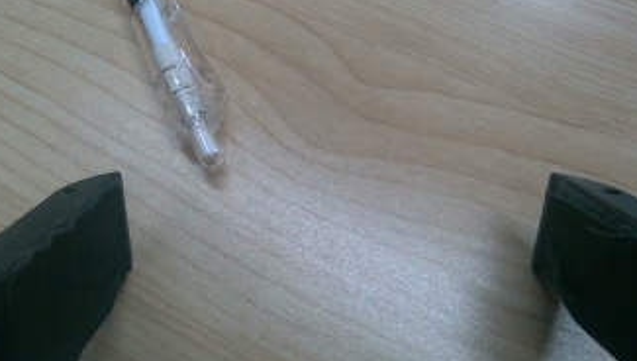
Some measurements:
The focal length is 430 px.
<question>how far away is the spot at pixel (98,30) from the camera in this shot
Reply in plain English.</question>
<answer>Somewhere near 12.5 cm.</answer>
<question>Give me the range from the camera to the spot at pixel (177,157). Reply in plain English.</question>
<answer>Maybe 10.8 cm.</answer>
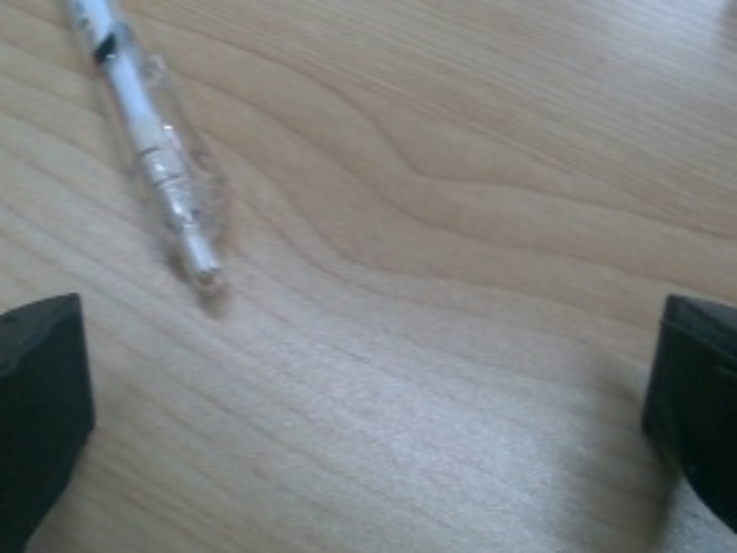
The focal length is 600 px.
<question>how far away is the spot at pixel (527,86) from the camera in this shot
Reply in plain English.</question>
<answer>Somewhere near 13.7 cm.</answer>
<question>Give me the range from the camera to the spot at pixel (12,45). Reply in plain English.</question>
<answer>Maybe 13.2 cm.</answer>
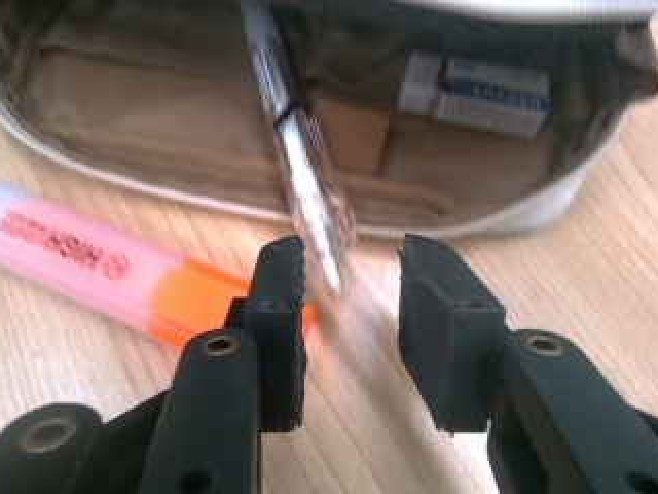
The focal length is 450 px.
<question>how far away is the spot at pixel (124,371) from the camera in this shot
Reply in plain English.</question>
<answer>Somewhere near 12.6 cm.</answer>
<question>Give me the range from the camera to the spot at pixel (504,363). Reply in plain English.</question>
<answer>Maybe 6.9 cm.</answer>
